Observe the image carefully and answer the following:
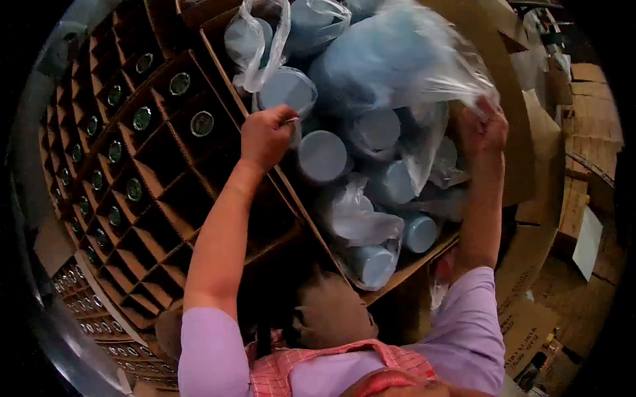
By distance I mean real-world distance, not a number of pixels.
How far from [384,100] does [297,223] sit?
269mm

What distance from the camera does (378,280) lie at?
0.417 meters

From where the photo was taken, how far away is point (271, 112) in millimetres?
264

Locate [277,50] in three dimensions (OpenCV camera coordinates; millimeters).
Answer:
(-56, -225, 245)

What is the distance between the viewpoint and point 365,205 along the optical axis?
1.224ft

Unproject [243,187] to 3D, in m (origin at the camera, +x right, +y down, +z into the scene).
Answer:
(-0.096, -0.018, 0.266)

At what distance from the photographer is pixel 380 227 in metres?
0.377

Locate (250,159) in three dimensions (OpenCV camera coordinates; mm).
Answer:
(-87, -55, 267)

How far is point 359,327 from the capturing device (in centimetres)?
25.0

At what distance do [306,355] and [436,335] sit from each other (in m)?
0.183

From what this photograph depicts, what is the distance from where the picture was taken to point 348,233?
1.246 ft

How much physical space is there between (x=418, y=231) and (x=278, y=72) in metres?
0.447

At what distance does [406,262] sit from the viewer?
44.8cm

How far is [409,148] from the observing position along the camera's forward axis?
0.381 metres

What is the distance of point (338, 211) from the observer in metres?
0.371

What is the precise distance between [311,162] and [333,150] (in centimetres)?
4.3
